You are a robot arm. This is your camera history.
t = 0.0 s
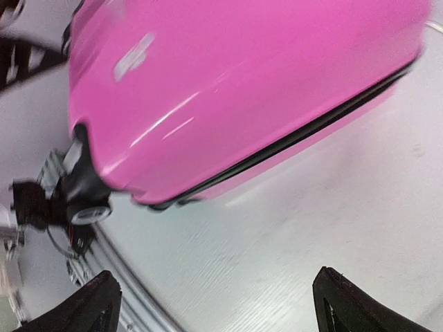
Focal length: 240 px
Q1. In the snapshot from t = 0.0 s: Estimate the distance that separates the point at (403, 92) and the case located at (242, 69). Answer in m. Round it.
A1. 0.31 metres

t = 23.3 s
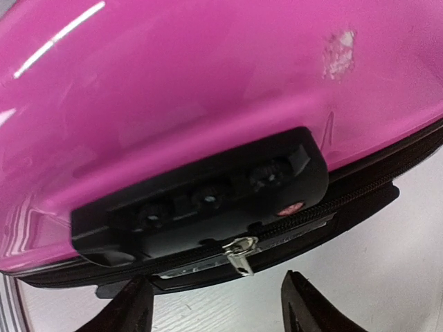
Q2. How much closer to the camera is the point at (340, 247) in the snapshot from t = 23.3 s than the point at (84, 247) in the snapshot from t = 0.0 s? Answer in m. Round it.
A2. 0.21 metres

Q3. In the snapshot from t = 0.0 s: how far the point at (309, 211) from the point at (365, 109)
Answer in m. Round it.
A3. 0.17 metres

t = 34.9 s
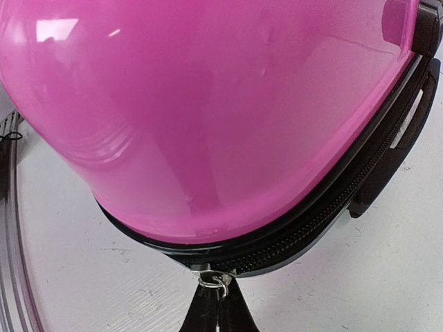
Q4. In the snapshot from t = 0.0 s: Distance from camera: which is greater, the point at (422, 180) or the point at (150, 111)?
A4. the point at (422, 180)

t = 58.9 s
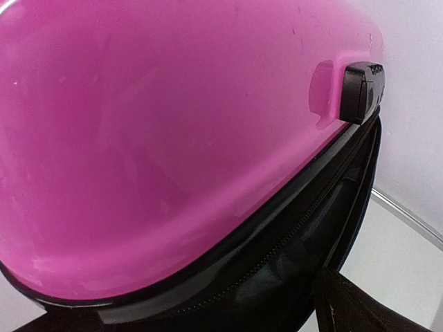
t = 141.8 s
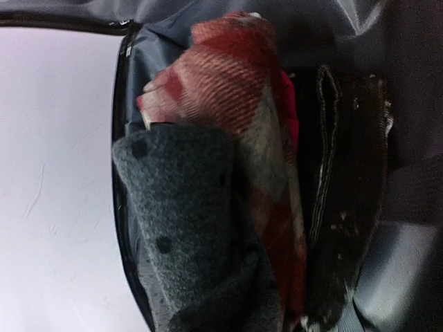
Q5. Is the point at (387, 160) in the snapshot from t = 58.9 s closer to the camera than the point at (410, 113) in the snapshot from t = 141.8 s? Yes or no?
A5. no

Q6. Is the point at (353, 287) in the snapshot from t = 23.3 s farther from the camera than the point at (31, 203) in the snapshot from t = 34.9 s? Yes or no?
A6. no

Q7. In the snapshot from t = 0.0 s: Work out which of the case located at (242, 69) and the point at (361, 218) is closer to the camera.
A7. the case located at (242, 69)

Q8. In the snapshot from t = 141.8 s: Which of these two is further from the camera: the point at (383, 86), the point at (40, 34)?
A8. the point at (40, 34)

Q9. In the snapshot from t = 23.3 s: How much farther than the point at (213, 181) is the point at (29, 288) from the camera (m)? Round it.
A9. 0.18 metres

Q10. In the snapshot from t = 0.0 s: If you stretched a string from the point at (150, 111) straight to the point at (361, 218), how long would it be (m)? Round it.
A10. 0.28 metres

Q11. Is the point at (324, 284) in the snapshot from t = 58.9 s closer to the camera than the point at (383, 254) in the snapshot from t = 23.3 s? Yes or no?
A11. yes

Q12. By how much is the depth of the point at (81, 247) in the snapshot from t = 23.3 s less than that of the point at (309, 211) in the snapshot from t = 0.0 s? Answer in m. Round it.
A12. 0.23 metres

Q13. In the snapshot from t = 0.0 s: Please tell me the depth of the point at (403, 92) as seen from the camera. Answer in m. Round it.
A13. 0.27 metres

